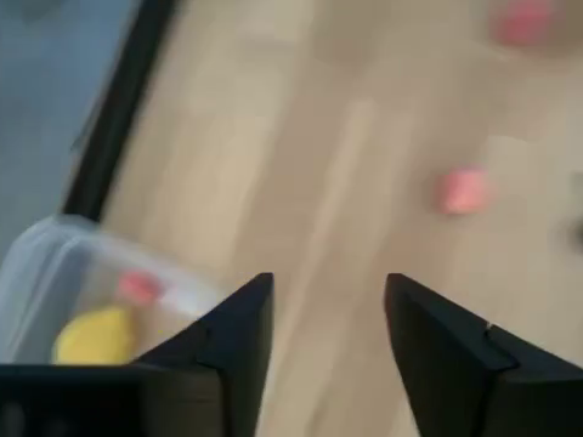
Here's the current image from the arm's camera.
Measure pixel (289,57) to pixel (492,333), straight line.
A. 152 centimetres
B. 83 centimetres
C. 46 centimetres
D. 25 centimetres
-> D.
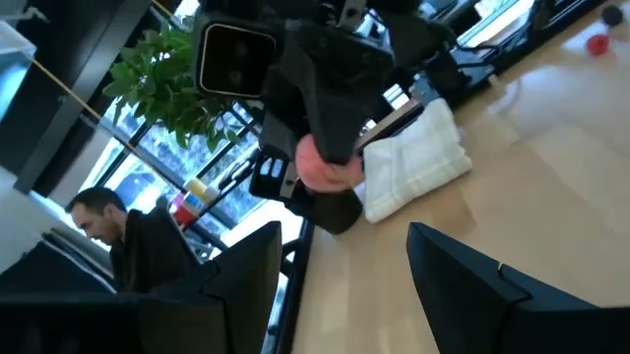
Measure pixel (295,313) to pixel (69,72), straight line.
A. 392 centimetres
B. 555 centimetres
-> A.
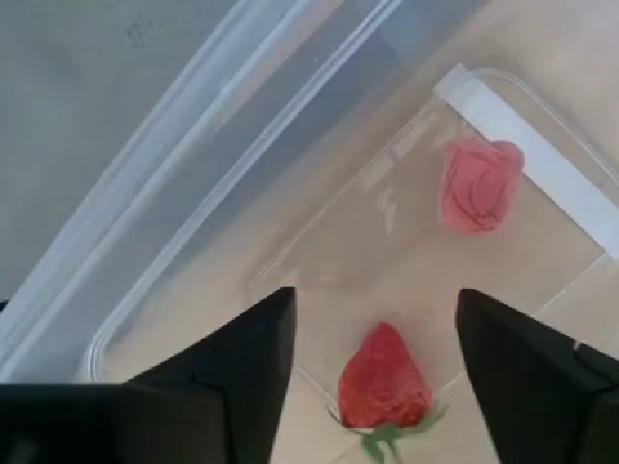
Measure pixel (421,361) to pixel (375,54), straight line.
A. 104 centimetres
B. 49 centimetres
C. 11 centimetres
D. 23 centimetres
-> C.
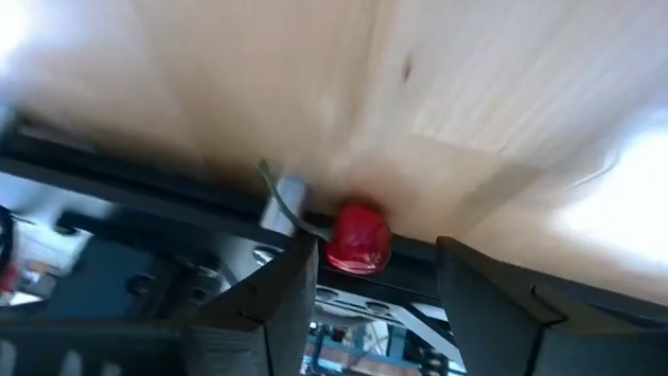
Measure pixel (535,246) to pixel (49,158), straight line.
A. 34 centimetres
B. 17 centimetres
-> B.
